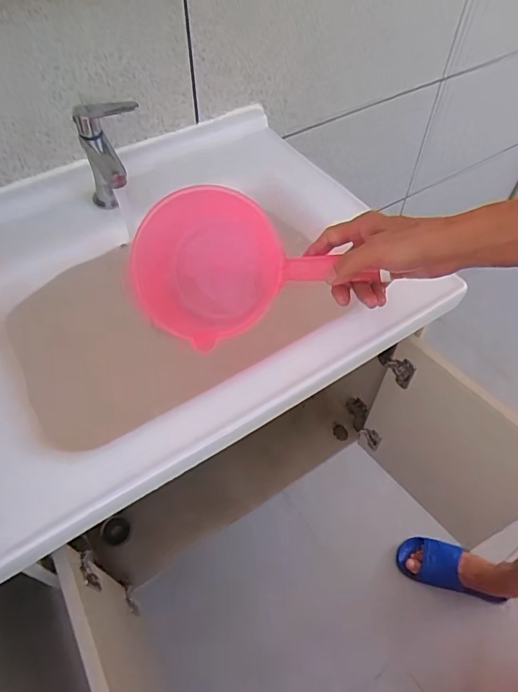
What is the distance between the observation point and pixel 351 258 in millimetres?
456

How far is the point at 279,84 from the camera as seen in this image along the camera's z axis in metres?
0.776

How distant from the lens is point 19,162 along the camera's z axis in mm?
623

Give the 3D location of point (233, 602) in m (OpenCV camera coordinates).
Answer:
(-0.060, 0.600, 1.087)

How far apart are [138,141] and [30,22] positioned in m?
0.197

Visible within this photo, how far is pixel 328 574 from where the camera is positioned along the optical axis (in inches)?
44.40

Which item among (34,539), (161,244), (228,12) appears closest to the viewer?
(34,539)

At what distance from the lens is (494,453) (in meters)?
0.875

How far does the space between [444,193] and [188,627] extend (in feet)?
4.288

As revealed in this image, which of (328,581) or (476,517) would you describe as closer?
(476,517)

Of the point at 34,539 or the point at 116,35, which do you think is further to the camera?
the point at 116,35

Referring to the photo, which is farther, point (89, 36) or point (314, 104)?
point (314, 104)

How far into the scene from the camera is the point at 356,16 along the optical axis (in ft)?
2.586

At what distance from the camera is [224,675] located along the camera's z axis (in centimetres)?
101.2

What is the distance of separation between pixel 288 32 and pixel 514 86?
2.521ft

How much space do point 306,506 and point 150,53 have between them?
0.987m

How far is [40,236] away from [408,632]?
3.732 feet

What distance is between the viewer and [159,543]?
807 mm

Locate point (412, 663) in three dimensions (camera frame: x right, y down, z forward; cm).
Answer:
(34.9, 72.2, 105.4)

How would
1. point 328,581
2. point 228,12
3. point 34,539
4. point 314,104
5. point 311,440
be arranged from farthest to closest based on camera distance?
point 328,581 → point 311,440 → point 314,104 → point 228,12 → point 34,539

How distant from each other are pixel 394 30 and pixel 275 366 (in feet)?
2.371

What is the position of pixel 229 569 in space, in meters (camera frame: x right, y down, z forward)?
(-0.071, 0.532, 1.103)

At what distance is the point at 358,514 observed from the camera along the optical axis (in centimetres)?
115.3
